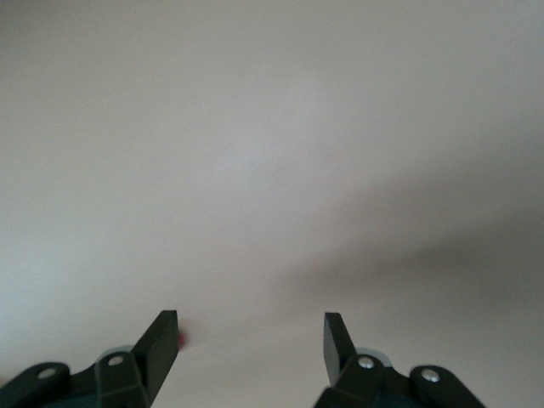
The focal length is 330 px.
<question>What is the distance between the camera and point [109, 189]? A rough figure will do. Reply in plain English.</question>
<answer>Roughly 343 mm from the viewpoint.</answer>
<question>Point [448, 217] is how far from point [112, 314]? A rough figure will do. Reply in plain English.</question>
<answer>It comes to 353 mm.</answer>
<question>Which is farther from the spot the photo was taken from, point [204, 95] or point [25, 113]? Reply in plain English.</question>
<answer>Looks like point [25, 113].</answer>
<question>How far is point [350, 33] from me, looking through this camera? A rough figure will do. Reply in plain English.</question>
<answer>The camera is 267 mm from point [350, 33].</answer>
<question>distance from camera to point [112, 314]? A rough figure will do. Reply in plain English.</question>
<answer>362 mm or so.</answer>
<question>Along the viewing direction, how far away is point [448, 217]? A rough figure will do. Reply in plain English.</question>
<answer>266 mm.</answer>
